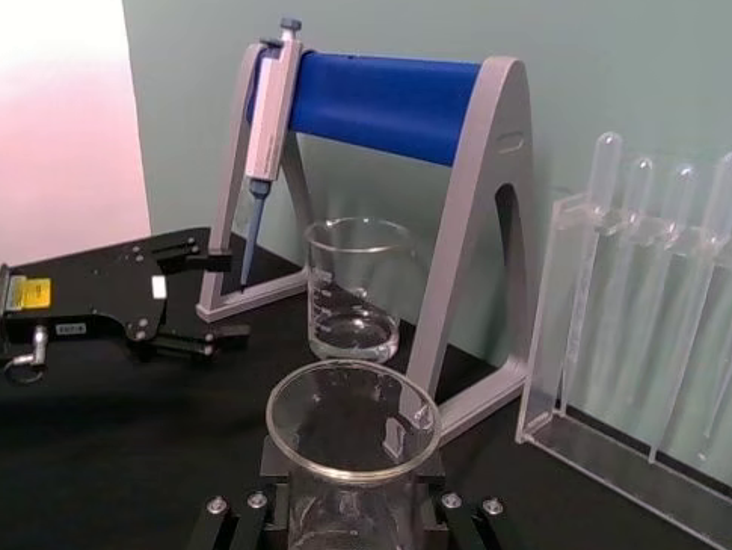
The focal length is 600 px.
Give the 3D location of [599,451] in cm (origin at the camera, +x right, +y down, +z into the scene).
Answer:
(16.8, 12.7, 44.1)

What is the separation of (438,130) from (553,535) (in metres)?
0.267

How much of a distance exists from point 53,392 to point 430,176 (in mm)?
383

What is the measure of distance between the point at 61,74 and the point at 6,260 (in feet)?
1.067

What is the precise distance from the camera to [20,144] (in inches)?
35.90

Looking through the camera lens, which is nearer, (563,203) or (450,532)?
(450,532)

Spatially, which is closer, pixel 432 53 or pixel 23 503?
pixel 23 503

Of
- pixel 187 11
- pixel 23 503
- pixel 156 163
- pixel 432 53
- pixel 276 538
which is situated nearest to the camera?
pixel 276 538

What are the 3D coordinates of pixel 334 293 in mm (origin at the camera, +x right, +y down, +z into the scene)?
(-28, 16, 514)

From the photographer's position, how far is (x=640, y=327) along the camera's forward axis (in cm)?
43.6

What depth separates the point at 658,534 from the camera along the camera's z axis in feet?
1.239

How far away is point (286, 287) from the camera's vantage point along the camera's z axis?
0.668 meters

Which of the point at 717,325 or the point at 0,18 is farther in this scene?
the point at 0,18

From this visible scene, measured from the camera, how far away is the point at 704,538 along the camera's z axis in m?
0.373

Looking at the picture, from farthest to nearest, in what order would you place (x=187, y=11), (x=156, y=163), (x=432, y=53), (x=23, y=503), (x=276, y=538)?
(x=156, y=163)
(x=187, y=11)
(x=432, y=53)
(x=23, y=503)
(x=276, y=538)

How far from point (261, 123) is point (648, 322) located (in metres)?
0.340

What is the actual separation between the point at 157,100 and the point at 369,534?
0.930m

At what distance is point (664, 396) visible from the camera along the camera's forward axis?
1.435 feet

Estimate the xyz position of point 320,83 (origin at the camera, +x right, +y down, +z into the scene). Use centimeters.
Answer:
(-3.8, -15.9, 48.9)

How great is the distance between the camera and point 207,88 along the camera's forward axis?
81.4 cm

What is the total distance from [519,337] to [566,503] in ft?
0.471

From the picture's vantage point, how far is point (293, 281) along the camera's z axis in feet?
2.239

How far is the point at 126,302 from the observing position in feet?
1.205
